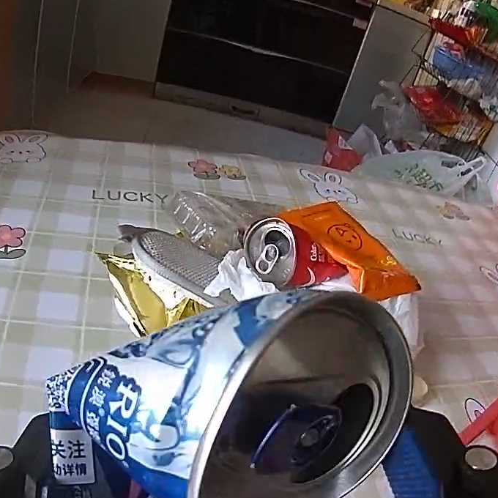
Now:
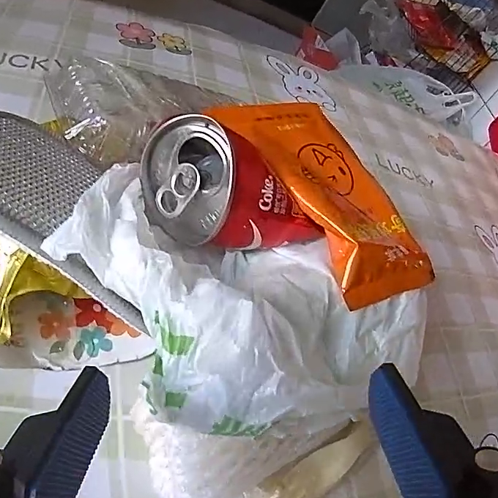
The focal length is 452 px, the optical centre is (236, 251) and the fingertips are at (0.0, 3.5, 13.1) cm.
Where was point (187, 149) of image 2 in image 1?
[268, 237]
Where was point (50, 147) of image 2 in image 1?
[187, 246]
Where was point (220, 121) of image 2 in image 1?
[283, 219]
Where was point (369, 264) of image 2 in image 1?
[373, 280]
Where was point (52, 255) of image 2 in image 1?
[210, 294]
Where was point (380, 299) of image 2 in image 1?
[384, 299]
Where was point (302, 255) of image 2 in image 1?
[338, 282]
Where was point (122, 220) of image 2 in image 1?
[243, 274]
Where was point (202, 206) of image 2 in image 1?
[281, 266]
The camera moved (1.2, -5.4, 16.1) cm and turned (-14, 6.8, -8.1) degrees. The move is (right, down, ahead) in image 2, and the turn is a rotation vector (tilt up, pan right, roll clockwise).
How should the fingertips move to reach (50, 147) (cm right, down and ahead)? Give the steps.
Match in image 1: (187, 246)
Lens distortion: too large to triangulate
Depth ≈ 19.5 cm
Right of the camera ≈ -8.7 cm
Down from the camera ≈ -4.9 cm
From the fingertips = (right, down, depth) - fingertips = (-8.7, -4.9, 19.5) - (0.0, 3.5, 13.1) = (-8.7, -8.4, 6.4) cm
If I closed now, would that point be between the fingertips? no
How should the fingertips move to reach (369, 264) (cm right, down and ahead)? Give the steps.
Match in image 1: (373, 280)
Lens distortion: small
Without the rotation = (373, 280) rotated by (14, -6.8, 8.1) degrees = (320, 185)
Disparity in y = 185 - 264 = -79 px
Pixels from centre = 185 - 251 = -66 px
Depth = (focal length * move down - pixels from centre * move ahead) / disparity = (452 * (-5.4) - (-66) * 16.1) / (-79) = (-2440.8 - (-1062.6)) / (-79) = -1378.2 / (-79) = 17.4 cm
Right of the camera = (x - centre x) * depth / focal length = (369 - 236) * 17.4 / 452 = 5.1 cm
Down from the camera = (y - centre y) * depth / focal length = (264 - 251) * 17.4 / 452 = 0.5 cm
From the fingertips = (right, down, depth) - fingertips = (5.1, 0.5, 17.4) - (0.0, 3.5, 13.1) = (5.1, -3.0, 4.3) cm
If I closed now, would that point be between the fingertips? no
